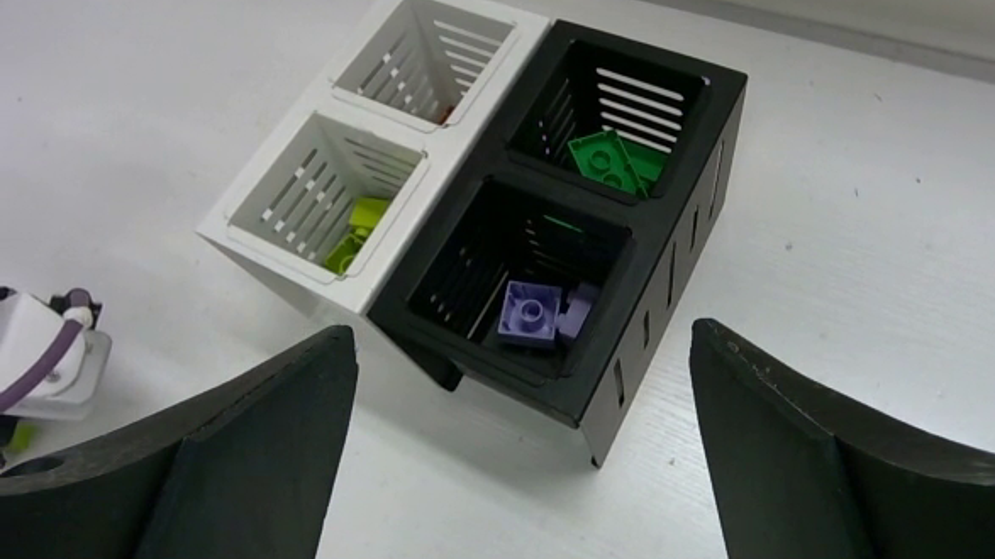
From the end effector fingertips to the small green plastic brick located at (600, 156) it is 0.26m.
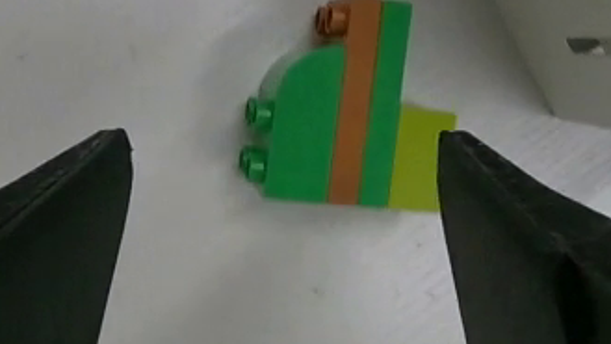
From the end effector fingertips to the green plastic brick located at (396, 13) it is 0.08m.
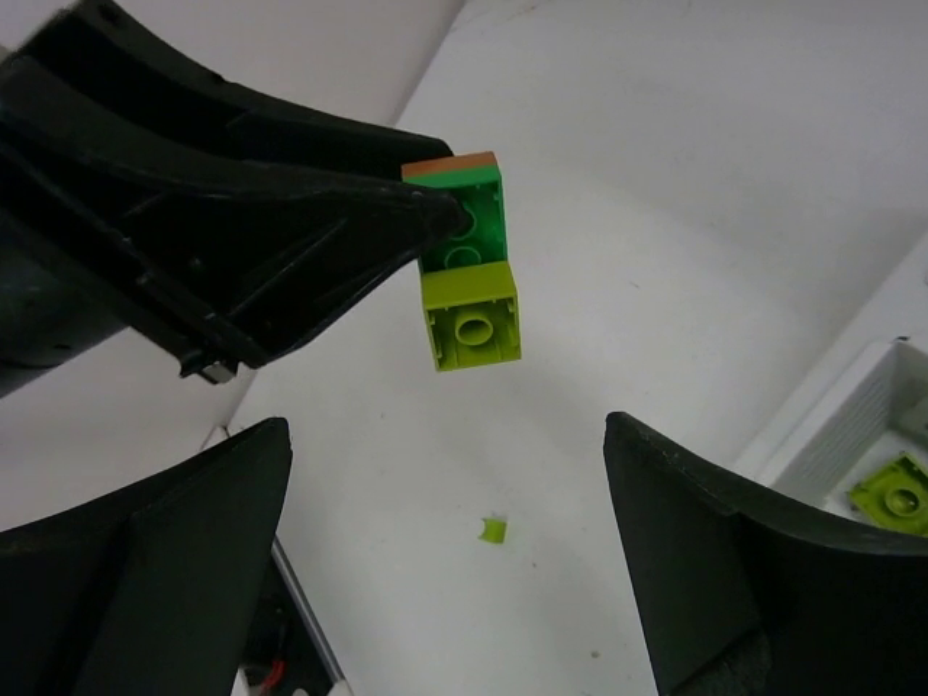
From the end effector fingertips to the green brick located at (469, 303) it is 0.06m.
